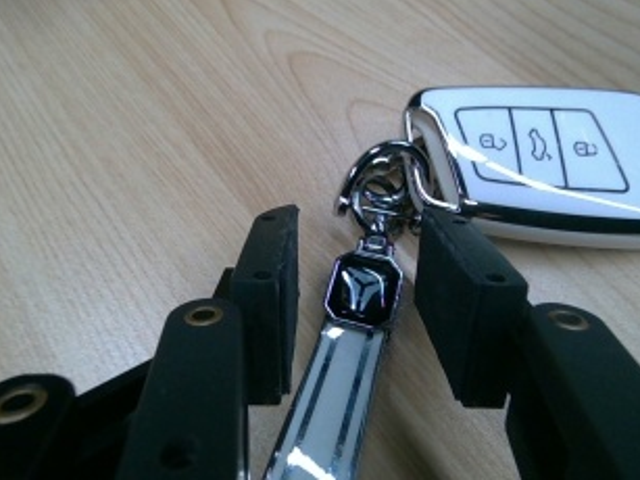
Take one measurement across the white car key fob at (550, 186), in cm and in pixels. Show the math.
Actual span ~ 3.8 cm
Edges: (550, 88), (550, 241)
Span in pixels = 241 - 88 = 153 px
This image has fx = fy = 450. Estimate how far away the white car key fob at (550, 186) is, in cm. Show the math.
Depth = focal length * actual span / span in pixels = 450 * 3.8 / 153 = 11.2 cm
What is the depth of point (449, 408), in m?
0.10
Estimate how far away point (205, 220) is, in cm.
12.5
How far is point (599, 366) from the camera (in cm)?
5.5
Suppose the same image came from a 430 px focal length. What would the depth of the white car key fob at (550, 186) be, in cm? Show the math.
Depth = focal length * actual span / span in pixels = 430 * 3.8 / 153 = 10.7 cm
